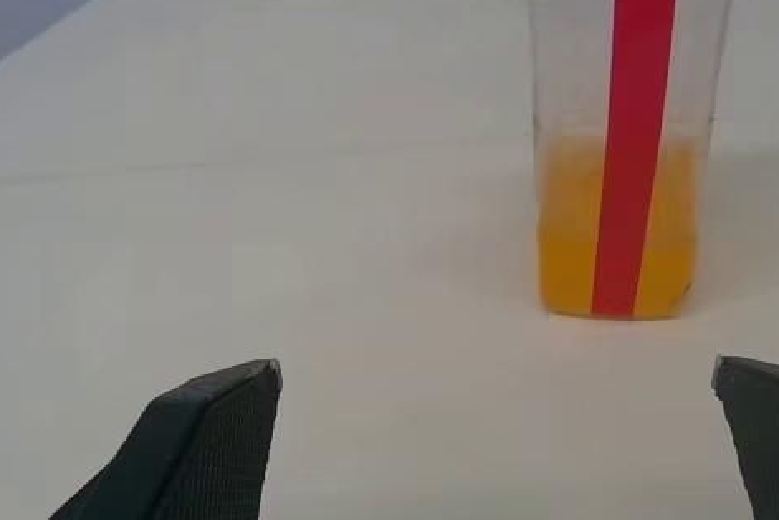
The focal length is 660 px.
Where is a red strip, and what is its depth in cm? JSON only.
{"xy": [639, 32], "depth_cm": 14.5}
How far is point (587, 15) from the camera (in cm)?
14.6
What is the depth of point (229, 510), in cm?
7.9
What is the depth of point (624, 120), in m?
0.16
